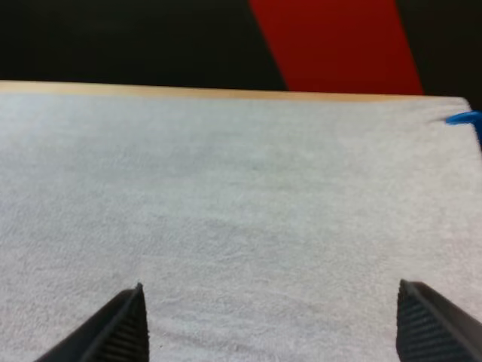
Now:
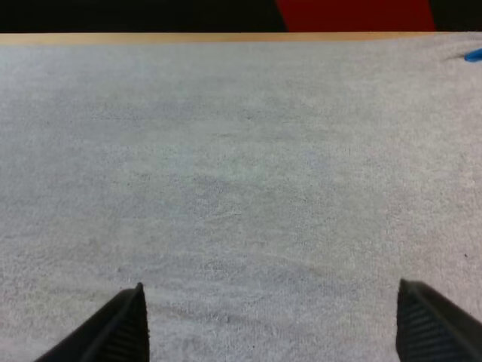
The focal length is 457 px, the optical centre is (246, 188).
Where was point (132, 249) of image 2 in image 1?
[151, 283]
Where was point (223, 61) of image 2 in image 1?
[231, 116]
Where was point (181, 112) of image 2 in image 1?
[193, 161]
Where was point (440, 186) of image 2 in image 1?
[422, 236]
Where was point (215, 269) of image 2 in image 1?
[225, 303]
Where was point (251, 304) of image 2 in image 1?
[257, 335]
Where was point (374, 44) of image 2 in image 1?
[365, 106]
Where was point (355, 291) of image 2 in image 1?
[347, 327]
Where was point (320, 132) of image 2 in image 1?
[317, 184]
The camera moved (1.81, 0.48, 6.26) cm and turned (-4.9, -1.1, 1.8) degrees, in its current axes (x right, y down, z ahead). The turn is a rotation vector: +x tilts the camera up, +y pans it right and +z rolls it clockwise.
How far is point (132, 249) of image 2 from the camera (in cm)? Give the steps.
In image 1: (151, 283)
Lens distortion: small
Corrected for the turn = (151, 283) rotated by (4.9, 1.1, -1.8) degrees = (164, 245)
Parallax in x = 164 − 132 = 32 px
Pixels from centre = 164 − 246 = -82 px
Depth = (focal length × move right − pixels from centre × move ahead) ÷ parallax = (457 × 1.81 − (-82) × 6.26) ÷ 32 = (827.17 − (-513.32)) ÷ 32 = 1340.49 ÷ 32 = 41.9 cm
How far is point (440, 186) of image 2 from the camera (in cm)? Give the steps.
In image 1: (422, 236)
Lens distortion: small
Corrected for the turn = (422, 236) rotated by (4.9, 1.1, -1.8) degrees = (432, 191)
Parallax in x = 432 − 440 = -8 px, too small to triangulate
Depth by eye ≈ 43.6 cm
